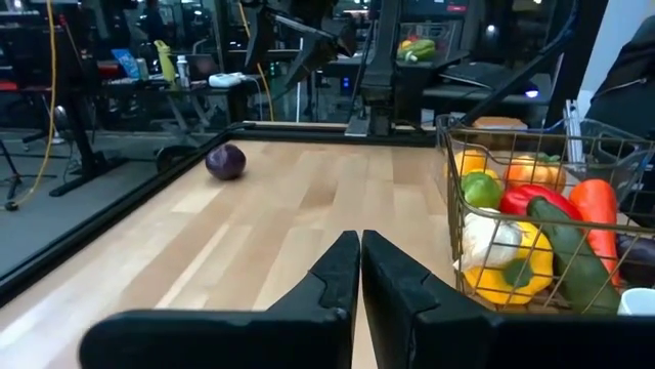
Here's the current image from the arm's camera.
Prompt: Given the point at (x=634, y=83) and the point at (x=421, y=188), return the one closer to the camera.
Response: The point at (x=421, y=188).

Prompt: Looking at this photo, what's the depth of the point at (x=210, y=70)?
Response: 209.4 centimetres.

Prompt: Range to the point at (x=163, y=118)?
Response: 296.4 centimetres.

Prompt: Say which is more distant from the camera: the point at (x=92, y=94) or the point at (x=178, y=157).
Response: The point at (x=92, y=94).

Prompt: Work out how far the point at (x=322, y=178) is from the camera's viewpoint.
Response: 56.9 centimetres.

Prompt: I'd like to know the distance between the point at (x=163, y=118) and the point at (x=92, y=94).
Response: 117.1 centimetres.

